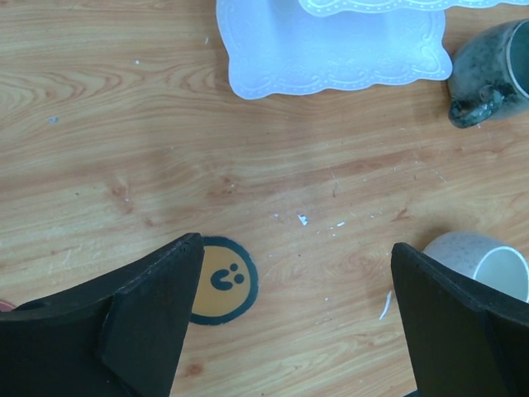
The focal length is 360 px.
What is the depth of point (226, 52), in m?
0.33
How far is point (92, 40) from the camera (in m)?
0.30
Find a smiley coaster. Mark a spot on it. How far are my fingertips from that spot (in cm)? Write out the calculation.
Where the fingertips would meet: at (296, 246), depth ≈ 14.9 cm
Smiley coaster: at (226, 289), depth ≈ 33.6 cm
Forward = object depth - fingertip depth = 33.6 - 14.9 = 18.7 cm
Right of the fingertips ≈ -6.6 cm
Down from the fingertips ≈ 6.4 cm
Total distance = sqrt(forward^2 + right^2 + down^2) = sqrt(18.7^2 + (-6.6)^2 + 6.4^2) = 20.8 cm
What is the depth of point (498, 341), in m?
0.07
